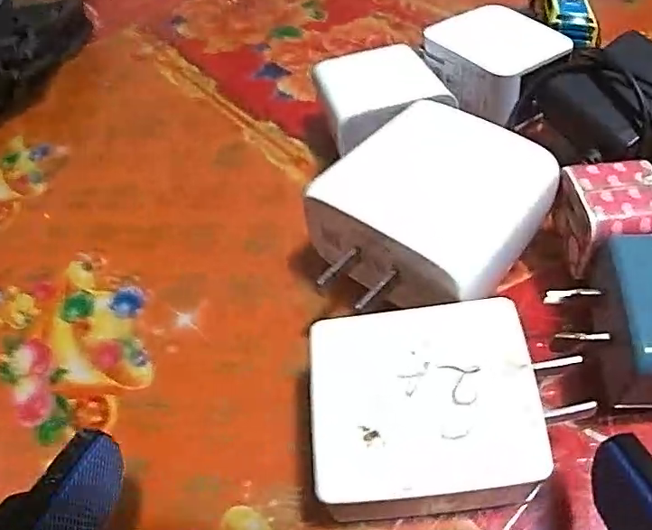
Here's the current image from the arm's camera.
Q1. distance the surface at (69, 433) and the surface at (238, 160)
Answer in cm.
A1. approx. 13.3 centimetres

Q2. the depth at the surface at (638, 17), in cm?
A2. approx. 28.3 centimetres

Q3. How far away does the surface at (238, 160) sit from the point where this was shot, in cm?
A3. approx. 23.7 centimetres

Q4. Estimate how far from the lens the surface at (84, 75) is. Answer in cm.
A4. approx. 31.5 centimetres

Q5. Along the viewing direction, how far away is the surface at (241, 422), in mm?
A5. approx. 163 millimetres

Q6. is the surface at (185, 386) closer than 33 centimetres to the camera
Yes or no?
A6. yes

